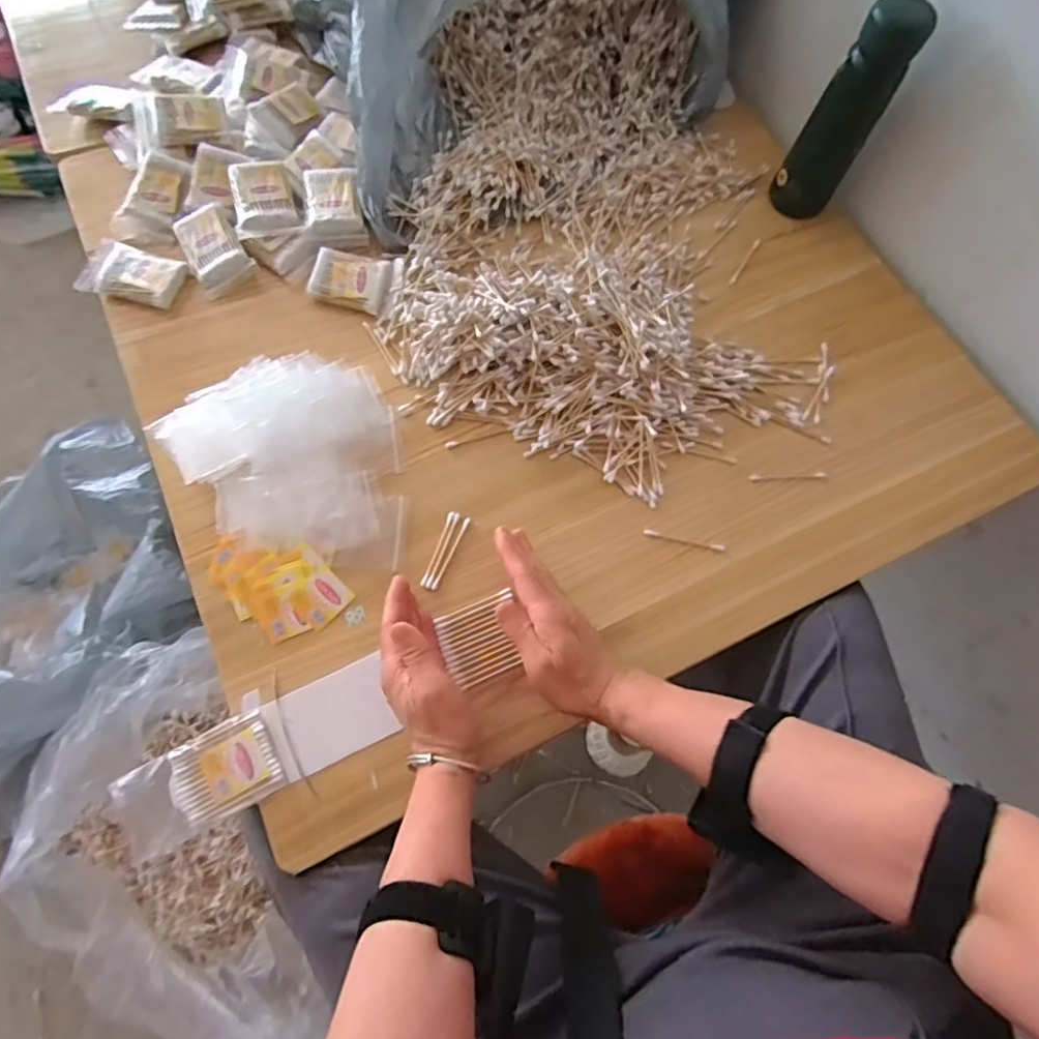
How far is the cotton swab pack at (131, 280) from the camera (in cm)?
57.9
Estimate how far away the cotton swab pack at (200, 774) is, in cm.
43.8
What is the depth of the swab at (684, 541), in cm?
52.1
